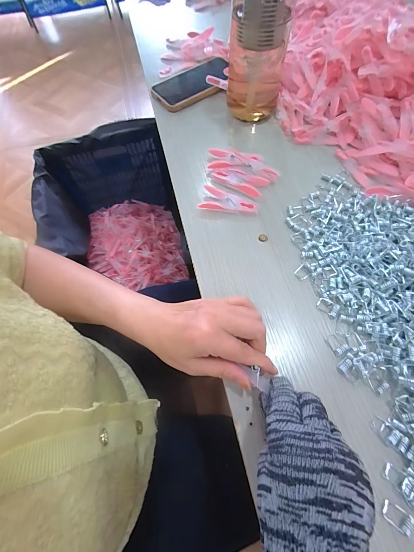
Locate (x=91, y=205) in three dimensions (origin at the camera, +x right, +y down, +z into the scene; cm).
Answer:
(-49.6, -30.5, 115.4)

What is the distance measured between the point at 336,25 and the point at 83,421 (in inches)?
24.39

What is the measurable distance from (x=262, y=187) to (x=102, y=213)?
0.896m

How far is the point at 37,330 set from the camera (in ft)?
0.720

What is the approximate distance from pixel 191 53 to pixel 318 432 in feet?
2.105

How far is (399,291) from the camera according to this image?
292mm

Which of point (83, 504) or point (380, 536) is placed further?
point (380, 536)

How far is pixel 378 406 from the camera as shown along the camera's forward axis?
0.256 meters

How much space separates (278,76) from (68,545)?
1.893ft

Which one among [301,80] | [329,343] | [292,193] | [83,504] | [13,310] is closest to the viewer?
[83,504]

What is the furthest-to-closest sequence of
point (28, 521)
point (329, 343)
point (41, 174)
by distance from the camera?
point (41, 174)
point (329, 343)
point (28, 521)

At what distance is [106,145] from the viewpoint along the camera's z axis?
3.210 feet

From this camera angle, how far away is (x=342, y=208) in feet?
1.150

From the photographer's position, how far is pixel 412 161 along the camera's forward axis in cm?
36.2

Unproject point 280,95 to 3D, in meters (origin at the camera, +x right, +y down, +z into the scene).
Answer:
(0.120, -0.291, 0.433)

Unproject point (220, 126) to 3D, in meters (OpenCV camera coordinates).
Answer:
(0.023, -0.251, 0.448)

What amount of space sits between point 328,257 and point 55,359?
30.2 cm

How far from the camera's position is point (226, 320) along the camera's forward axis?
25.1 centimetres

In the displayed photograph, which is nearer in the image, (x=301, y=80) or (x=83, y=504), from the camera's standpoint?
(x=83, y=504)

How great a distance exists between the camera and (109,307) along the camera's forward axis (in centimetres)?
29.6

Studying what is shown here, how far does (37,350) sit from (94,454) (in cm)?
9.7

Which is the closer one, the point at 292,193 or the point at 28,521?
the point at 28,521

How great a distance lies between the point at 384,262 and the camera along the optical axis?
11.93 inches
